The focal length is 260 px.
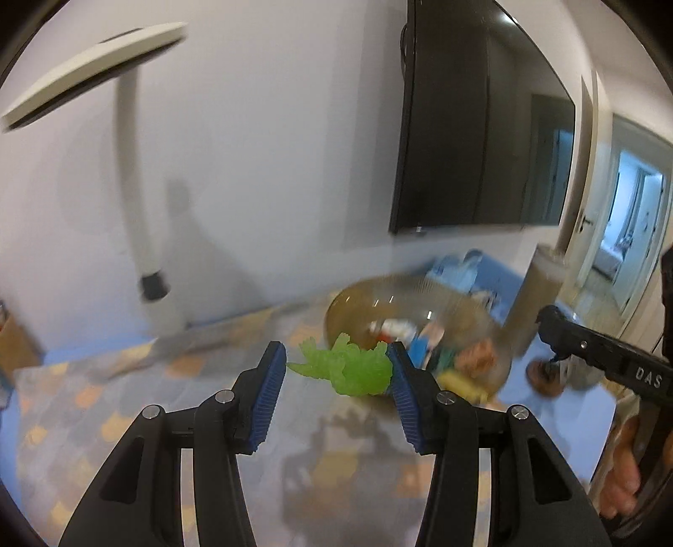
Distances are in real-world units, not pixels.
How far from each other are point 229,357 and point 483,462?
0.362 metres

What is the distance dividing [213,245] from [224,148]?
14.2 centimetres

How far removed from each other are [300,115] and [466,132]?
26.0 centimetres

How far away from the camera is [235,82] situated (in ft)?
0.809

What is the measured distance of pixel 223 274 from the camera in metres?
0.382

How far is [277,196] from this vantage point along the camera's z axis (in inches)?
14.29

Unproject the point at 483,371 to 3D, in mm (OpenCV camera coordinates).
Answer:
(203, 123, 294)

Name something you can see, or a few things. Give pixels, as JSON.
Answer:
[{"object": "table", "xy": [105, 404]}]

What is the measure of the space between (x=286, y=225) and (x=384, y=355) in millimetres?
320

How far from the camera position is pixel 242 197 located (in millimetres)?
338

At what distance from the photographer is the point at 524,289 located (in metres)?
0.332

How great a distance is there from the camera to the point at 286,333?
39.2 centimetres

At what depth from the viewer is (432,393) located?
0.259 ft

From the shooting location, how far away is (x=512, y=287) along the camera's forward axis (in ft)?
1.603

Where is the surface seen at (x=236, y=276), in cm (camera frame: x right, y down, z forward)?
(-15.6, -0.7, 39.4)

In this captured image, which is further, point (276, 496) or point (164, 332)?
point (164, 332)

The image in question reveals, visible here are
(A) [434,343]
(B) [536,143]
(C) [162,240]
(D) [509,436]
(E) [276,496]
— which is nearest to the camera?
(D) [509,436]
